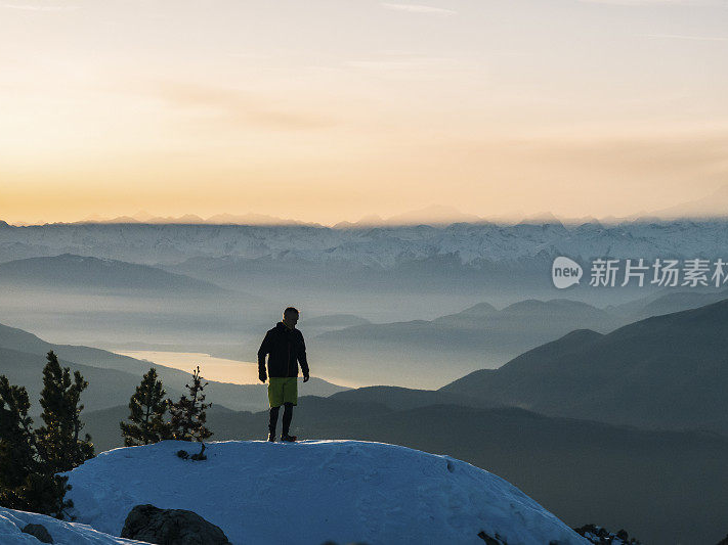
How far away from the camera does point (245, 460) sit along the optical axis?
61.2ft

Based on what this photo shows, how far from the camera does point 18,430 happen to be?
29450 mm

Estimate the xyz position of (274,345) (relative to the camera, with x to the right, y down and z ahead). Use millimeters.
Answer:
(-2194, 1797, 19391)

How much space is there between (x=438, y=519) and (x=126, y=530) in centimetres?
621

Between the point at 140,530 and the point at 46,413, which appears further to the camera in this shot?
the point at 46,413

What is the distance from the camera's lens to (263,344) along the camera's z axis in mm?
19142

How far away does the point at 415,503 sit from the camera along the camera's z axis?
16.7 meters

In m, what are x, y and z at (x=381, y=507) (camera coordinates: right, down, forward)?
(0.37, 4.97, 16.57)

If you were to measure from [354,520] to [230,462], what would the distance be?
3904 millimetres

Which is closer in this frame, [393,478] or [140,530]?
[140,530]

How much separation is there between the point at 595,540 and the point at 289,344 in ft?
32.3

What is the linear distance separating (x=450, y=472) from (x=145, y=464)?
721 centimetres

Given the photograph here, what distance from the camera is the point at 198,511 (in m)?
16.5

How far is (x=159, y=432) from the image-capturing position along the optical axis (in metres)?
26.4

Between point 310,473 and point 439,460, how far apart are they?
3.12m

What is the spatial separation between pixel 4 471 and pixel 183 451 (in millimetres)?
9581

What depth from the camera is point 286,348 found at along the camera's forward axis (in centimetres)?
1936

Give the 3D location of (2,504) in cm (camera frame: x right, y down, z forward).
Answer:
(-747, 481, 1632)

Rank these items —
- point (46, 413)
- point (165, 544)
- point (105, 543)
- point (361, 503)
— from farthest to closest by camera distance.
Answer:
point (46, 413) → point (361, 503) → point (165, 544) → point (105, 543)

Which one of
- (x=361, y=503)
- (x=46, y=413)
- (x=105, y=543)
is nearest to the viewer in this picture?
(x=105, y=543)

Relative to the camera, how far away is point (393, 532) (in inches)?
628

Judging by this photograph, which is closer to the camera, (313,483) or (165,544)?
(165,544)

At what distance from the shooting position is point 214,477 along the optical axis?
1805 cm
